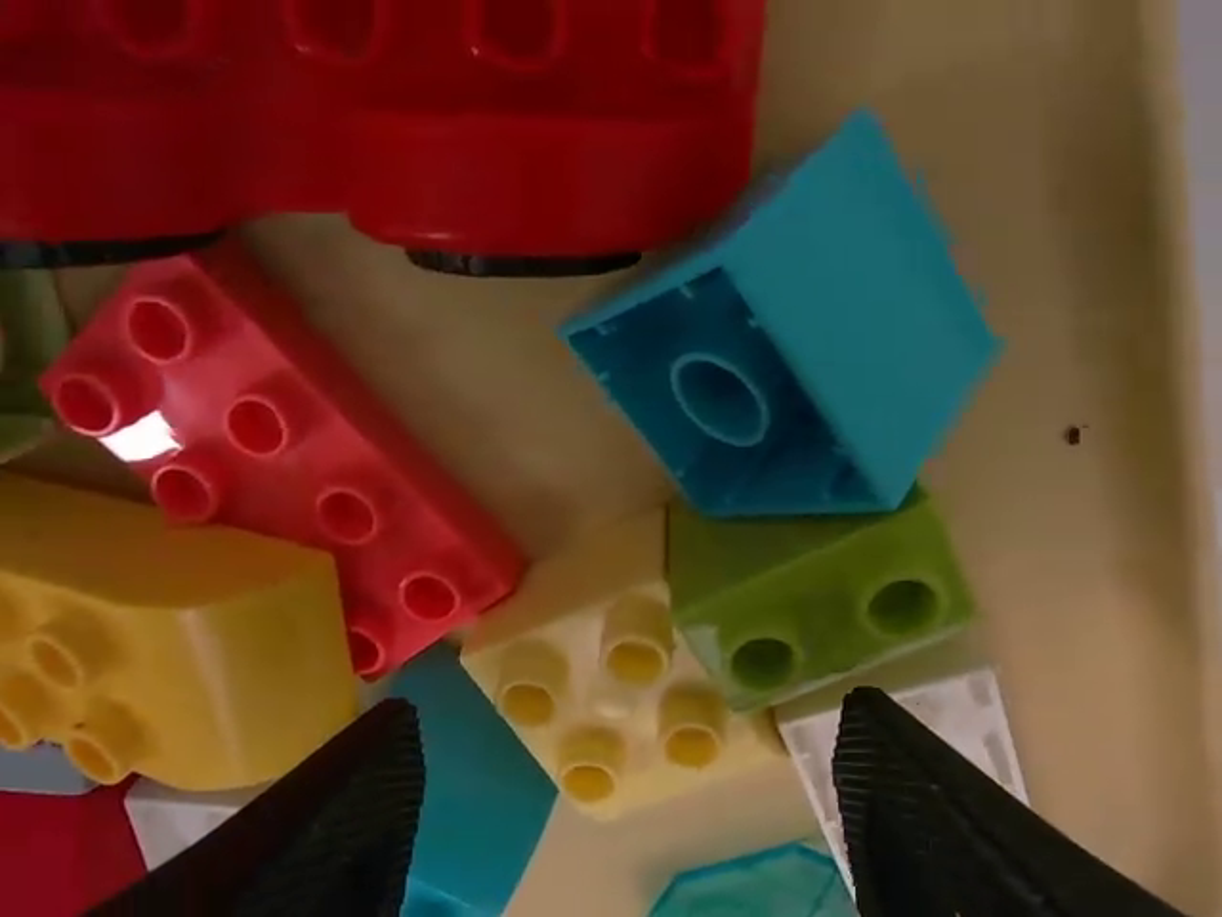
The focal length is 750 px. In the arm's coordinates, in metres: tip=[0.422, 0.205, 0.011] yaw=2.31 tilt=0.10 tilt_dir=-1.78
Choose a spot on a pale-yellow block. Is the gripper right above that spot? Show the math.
Pale-yellow block: pixel (550, 702)
Going straight down, the gripper lands at: (634, 698)
Error right in the image ≈ -0.011 m
Error up in the image ≈ -0.002 m
Image right, in the arm's axes = (cos(yaw), sin(yaw)) = (cos(2.31), sin(2.31)) = (-0.674, 0.739)
Image up, in the arm's axes = (-sin(yaw), cos(yaw)) = (-0.739, -0.674)
Move = error right · image right + error up · image up = -0.011 · (-0.674, 0.739) + (-0.002) · (-0.739, -0.674) = (0.009, -0.007) m
Target = tip + move = (0.422, 0.205) + (0.009, -0.007) = (0.431, 0.198) m
Distance to move = √(0.009² + (-0.007)²) = 0.011 m
Lined up (within 0.02 m)? 0.011 < 0.02, so yes
